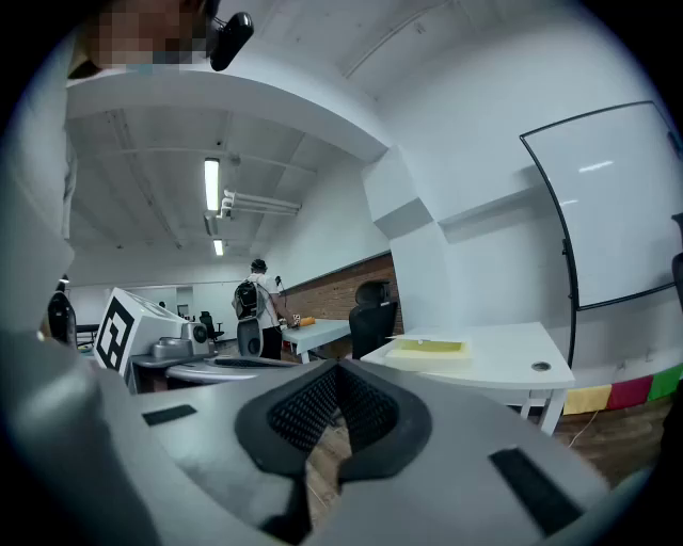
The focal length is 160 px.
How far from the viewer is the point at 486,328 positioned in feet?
2.275

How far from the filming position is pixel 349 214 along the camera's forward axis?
5.780 feet

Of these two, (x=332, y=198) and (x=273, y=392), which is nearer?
(x=273, y=392)

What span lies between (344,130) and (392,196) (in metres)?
0.569

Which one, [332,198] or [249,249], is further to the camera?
[249,249]

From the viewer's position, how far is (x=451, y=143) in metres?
0.816

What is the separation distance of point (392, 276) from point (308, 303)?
68.86 inches

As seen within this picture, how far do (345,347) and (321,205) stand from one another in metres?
2.009

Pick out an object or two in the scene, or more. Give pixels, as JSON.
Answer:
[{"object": "folder", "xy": [427, 349]}]

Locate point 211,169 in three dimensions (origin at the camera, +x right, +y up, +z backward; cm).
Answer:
(-165.5, 136.5, -151.5)

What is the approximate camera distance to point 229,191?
2015mm

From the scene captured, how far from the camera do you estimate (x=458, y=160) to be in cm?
81.1

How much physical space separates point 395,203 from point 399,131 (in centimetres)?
81.0

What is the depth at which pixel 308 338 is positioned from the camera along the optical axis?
1.376 meters

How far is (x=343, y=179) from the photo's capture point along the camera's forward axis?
1831 mm

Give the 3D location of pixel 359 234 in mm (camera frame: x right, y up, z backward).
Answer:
(196, 427, -1647)

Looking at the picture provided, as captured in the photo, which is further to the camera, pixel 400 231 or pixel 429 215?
pixel 400 231

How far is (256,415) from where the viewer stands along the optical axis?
0.048m
